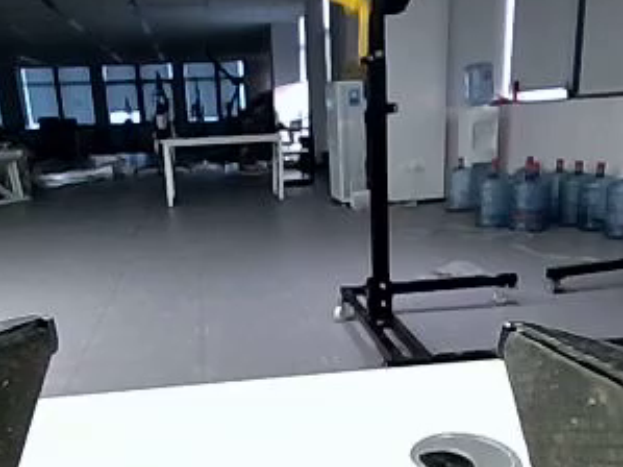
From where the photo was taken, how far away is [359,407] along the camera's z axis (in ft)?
1.350

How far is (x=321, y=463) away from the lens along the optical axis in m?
0.346

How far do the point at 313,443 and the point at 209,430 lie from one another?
6.9cm

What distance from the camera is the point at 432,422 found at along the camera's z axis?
1.275ft

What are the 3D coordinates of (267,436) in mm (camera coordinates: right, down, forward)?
(-27, 125, 378)

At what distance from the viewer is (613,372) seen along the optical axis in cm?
6.9

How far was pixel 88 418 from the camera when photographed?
0.411 metres

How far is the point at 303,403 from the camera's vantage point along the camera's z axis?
42.1cm

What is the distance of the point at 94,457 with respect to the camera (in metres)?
0.362

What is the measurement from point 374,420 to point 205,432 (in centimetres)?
10.7

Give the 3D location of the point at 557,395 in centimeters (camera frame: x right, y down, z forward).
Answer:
(3.1, 2.0, 7.9)

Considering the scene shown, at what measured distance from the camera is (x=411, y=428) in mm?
381

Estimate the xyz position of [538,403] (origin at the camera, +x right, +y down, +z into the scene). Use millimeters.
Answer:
(31, 23, 85)

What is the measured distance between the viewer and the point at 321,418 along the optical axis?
0.400 metres
